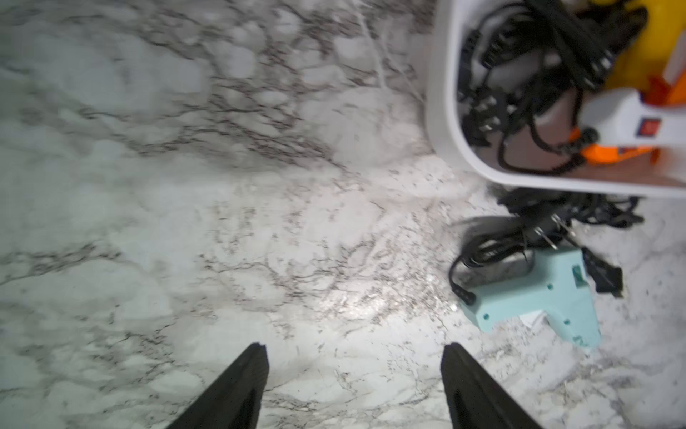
What is the distance between the point at column 144, row 200 and the point at column 416, row 61, measured point to point (mm)? Digits only.

235

Tell me how far into the scene the point at column 418, row 227 sits, measured from the camera. (Unit: mm) Digits only.

210

Is the point at column 545, row 251 in excess of 490 mm from the lens? True or false?

False

